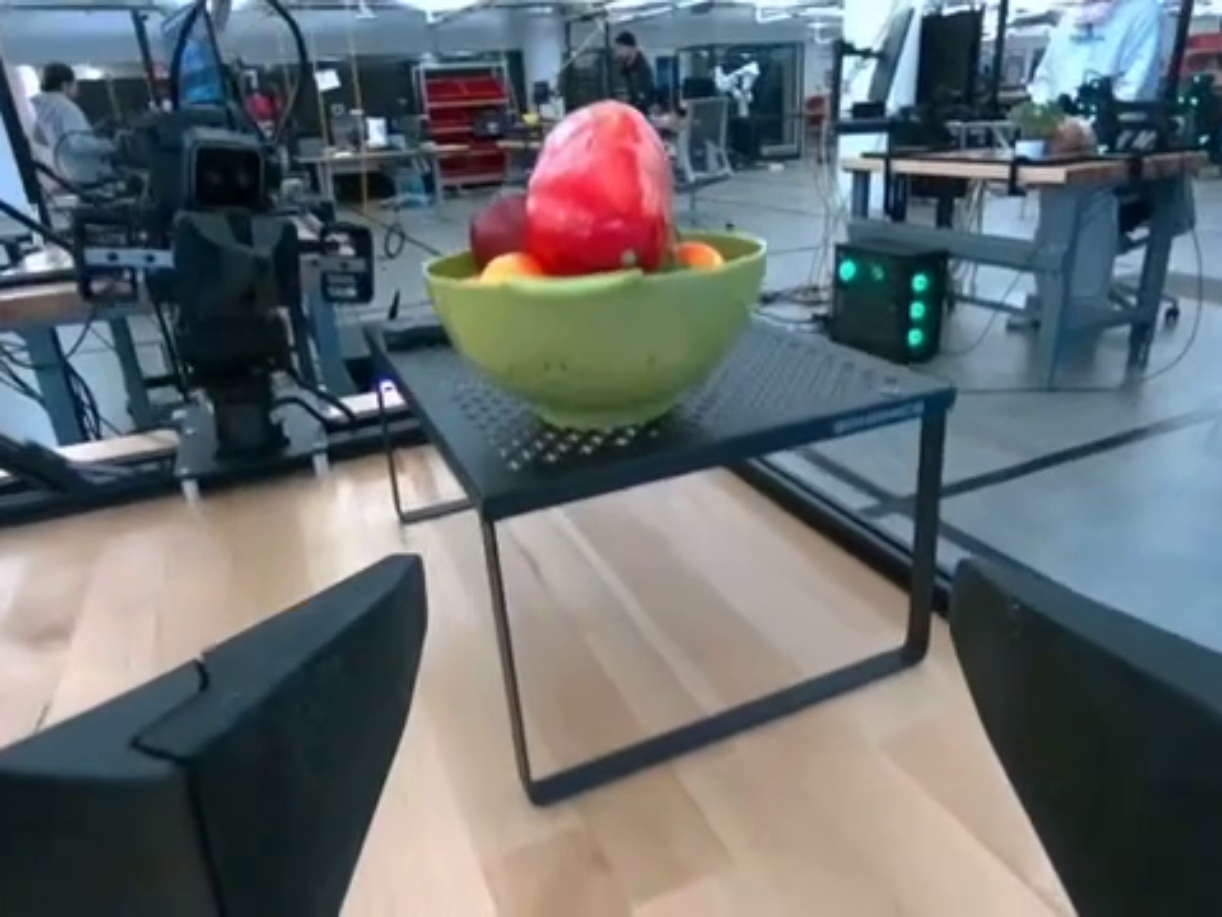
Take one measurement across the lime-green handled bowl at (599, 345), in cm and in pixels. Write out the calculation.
Actual size: about 12.0 cm
Edge pixels: (457, 347), (747, 322)
Apparent size = sqrt((747 - 457)^2 + (347 - 322)^2) = 291 px
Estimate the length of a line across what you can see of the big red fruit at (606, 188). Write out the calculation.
Actual size: about 5.4 cm
Edge pixels: (530, 188), (670, 188)
Apparent size = 670 - 530 = 140 px
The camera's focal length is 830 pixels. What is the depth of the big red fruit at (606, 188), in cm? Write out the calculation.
Distance from the camera = focal length * actual size / apparent size = 830 * 5.4 / 140 = 32.0 cm
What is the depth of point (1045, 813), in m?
0.088
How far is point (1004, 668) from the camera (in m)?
0.094
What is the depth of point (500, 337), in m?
0.320
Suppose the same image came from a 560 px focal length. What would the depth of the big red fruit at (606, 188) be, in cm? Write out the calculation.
Distance from the camera = focal length * actual size / apparent size = 560 * 5.4 / 140 = 21.6 cm
